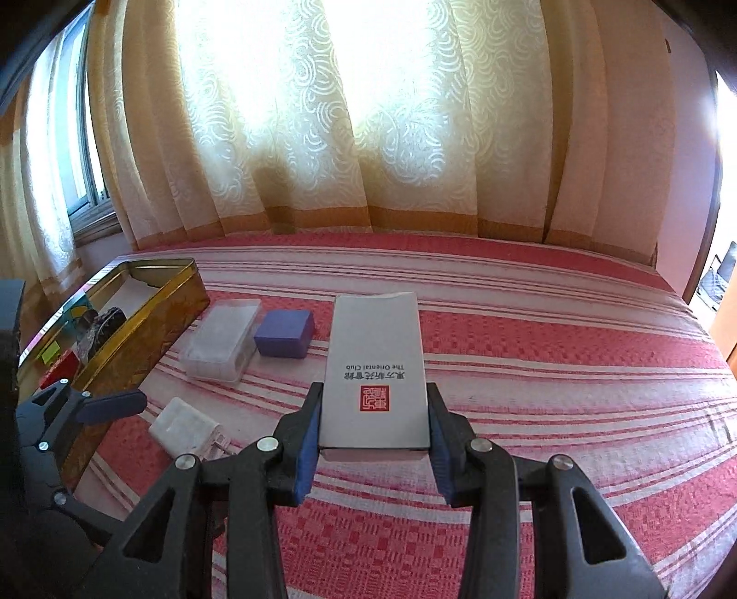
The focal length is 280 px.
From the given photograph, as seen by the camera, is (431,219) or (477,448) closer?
(477,448)

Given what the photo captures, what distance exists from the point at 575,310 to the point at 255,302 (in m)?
0.30

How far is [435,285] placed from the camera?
0.899 ft

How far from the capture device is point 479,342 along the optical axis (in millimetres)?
209

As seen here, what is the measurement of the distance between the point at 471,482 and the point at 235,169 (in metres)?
0.44

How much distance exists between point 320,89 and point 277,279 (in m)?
0.24

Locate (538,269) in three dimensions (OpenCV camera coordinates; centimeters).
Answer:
(19.9, -5.7, 29.4)

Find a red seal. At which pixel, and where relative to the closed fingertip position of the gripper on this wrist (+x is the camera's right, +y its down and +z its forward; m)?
(375, 398), offset (0.000, -0.006, -0.026)

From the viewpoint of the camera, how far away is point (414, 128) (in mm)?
285

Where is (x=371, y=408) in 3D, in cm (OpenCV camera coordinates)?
(0.0, 3.3, 10.0)

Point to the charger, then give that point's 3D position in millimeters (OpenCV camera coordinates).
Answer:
(184, 426), at (-112, 66, 133)

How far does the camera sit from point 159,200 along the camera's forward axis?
1.245 ft

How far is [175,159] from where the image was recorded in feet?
1.07

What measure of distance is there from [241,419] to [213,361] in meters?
0.04

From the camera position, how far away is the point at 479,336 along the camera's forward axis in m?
0.21

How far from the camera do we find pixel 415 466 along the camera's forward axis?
0.14 meters

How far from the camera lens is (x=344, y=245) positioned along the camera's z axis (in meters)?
0.36

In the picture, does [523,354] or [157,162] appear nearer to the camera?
[523,354]

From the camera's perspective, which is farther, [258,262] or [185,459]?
[258,262]

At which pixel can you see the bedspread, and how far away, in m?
(576,392), 0.161 m

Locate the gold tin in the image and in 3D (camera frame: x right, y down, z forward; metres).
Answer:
(138,332), at (-0.199, 0.013, 0.181)
